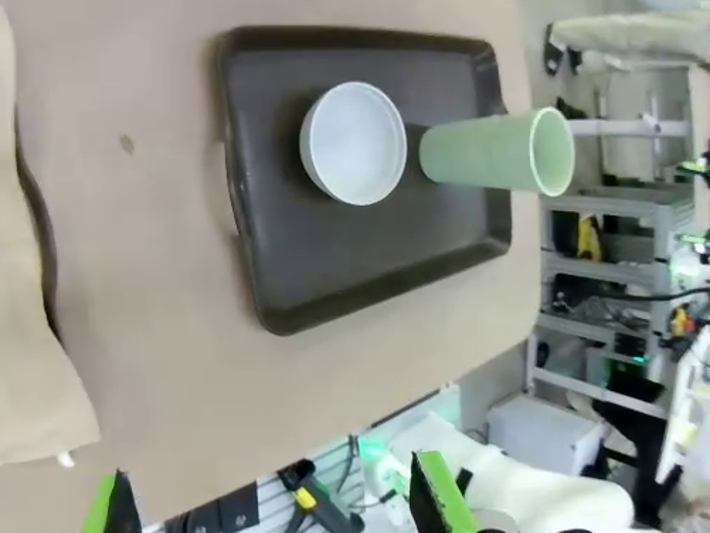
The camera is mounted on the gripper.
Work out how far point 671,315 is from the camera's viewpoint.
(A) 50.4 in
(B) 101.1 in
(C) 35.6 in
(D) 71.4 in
D
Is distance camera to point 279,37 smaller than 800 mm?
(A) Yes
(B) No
A
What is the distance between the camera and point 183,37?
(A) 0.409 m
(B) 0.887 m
A
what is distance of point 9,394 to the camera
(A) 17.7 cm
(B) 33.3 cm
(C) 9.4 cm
B
